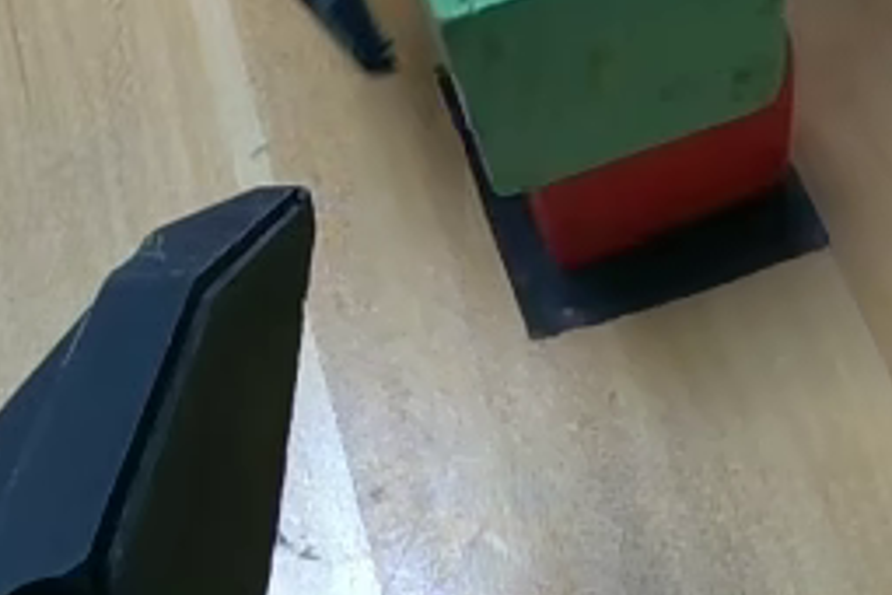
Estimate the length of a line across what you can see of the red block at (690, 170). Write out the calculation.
Real size ≈ 4.0 cm
Edge pixels: (546, 246), (791, 117)
Apparent size = √((791 − 546)² + (246 − 117)²) = 277 px
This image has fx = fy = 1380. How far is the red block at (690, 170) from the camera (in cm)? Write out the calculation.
Distance from the camera = focal length × real size ÷ apparent size = 1380 × 4.0 ÷ 277 = 19.9 cm
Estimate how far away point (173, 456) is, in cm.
8.8
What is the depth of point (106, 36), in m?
0.244
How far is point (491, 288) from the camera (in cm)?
21.2
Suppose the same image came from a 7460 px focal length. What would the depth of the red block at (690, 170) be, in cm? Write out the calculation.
Distance from the camera = focal length × real size ÷ apparent size = 7460 × 4.0 ÷ 277 = 107.7 cm
